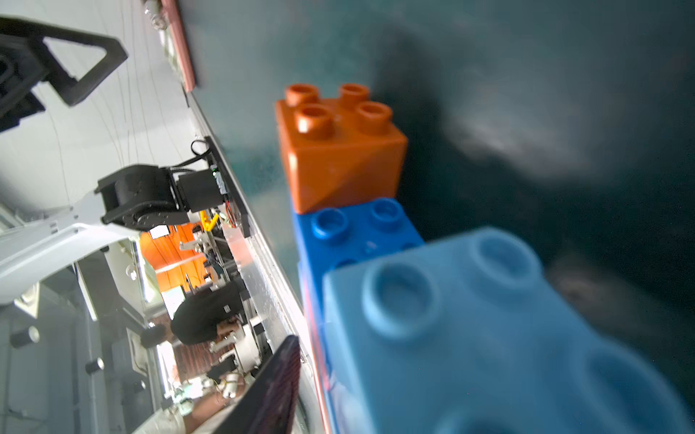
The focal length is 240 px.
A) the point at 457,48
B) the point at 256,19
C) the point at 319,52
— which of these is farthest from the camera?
the point at 256,19

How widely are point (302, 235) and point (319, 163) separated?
0.80 inches

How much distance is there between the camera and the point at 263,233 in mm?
291

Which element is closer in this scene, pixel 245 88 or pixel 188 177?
pixel 245 88

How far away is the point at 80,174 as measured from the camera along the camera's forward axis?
61.7 cm

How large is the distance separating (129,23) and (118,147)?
0.943 ft

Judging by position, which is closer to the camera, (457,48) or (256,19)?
(457,48)

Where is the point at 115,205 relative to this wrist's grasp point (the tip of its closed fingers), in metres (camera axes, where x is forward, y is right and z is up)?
(0.233, -0.317, 0.062)

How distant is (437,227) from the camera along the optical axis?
0.083 metres

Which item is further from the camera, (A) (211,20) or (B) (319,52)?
(A) (211,20)

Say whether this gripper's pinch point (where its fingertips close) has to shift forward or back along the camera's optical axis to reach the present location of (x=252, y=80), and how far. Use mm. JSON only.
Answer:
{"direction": "forward", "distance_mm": 88}

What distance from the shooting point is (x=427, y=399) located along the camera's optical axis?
1.51 inches

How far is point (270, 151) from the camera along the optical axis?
19.3cm

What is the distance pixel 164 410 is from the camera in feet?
2.755

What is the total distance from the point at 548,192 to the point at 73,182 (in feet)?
3.074

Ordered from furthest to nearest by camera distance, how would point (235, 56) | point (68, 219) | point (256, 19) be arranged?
point (68, 219) → point (235, 56) → point (256, 19)

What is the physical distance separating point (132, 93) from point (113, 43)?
466 millimetres

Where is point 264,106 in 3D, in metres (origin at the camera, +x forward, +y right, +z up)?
(0.178, -0.062, 0.073)

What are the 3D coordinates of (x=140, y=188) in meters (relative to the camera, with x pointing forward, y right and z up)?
(0.336, -0.288, 0.033)

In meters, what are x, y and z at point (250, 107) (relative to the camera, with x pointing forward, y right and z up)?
(0.204, -0.083, 0.083)

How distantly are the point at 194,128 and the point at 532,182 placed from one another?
0.788 meters

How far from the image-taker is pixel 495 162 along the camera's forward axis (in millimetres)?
63

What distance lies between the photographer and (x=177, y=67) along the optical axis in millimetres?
399

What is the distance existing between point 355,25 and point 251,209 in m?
0.266

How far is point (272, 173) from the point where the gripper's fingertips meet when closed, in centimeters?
15.3

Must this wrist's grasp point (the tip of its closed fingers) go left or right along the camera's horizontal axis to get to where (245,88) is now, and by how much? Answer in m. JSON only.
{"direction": "left", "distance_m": 0.087}

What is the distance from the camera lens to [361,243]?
70mm
